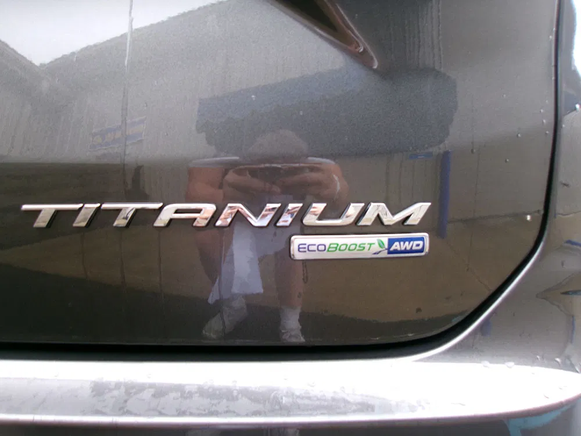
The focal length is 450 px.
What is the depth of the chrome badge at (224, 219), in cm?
33.6
